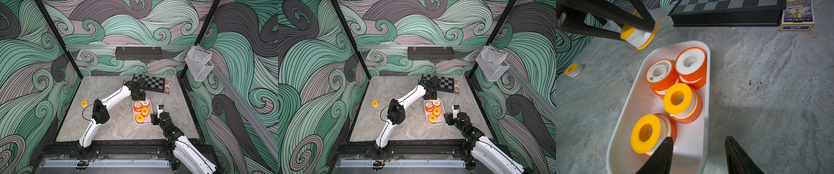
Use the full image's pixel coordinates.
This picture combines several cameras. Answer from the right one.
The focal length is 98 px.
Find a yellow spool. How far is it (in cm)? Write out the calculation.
Location: (638, 36)
Opposite edges: (623, 39), (656, 31)
Size in the image = sqrt((656 - 623)^2 + (39 - 31)^2) = 34 px
Real size: about 5.2 cm
Distance = focal length * real size / size in the image = 98 * 5.2 / 34 = 15.0 cm
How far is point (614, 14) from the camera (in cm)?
11.9
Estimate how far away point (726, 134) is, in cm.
17.7
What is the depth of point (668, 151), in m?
0.088
